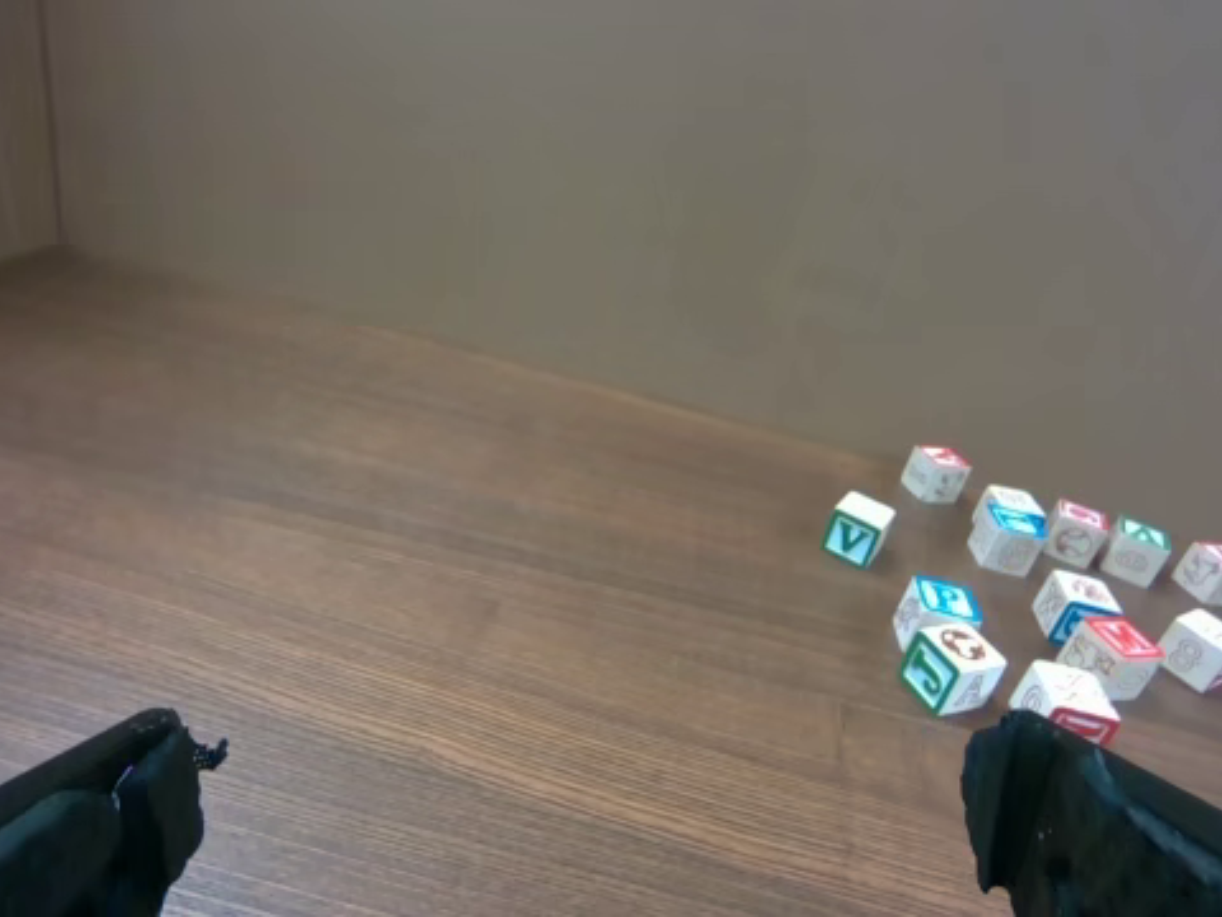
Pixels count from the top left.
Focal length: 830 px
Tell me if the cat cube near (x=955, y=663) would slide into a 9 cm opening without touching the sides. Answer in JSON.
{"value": true}

